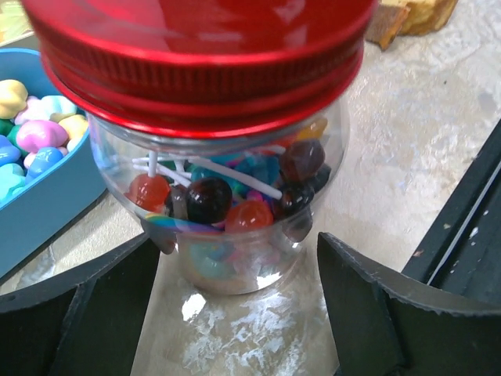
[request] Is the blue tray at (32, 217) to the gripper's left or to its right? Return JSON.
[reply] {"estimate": "left"}
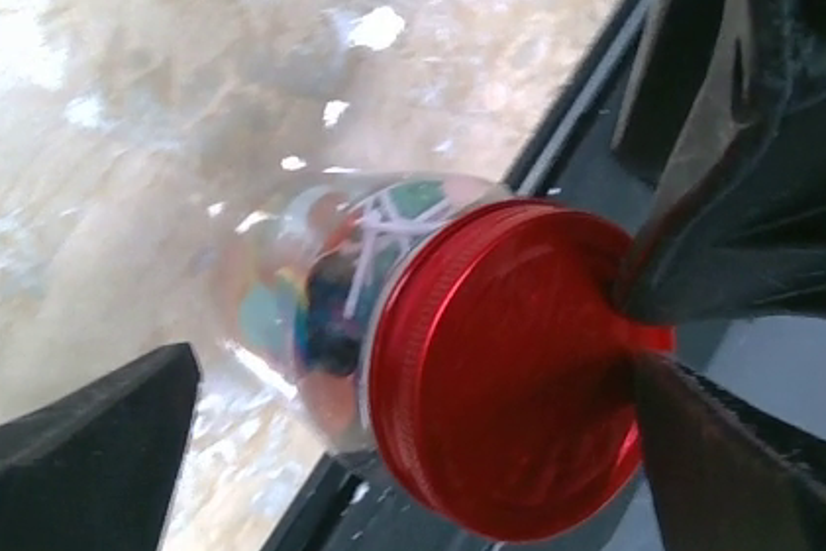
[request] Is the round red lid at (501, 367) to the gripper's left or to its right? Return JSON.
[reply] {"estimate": "right"}
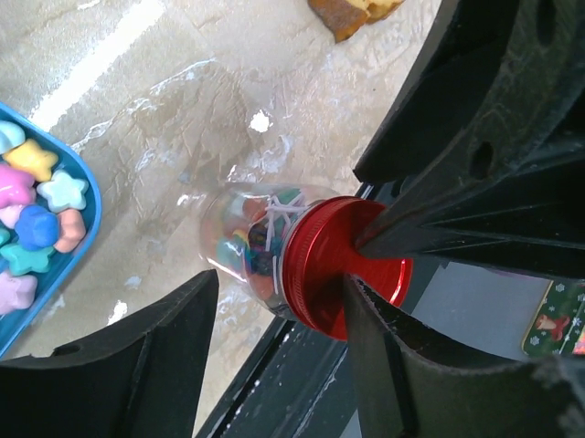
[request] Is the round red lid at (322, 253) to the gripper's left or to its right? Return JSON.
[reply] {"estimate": "right"}
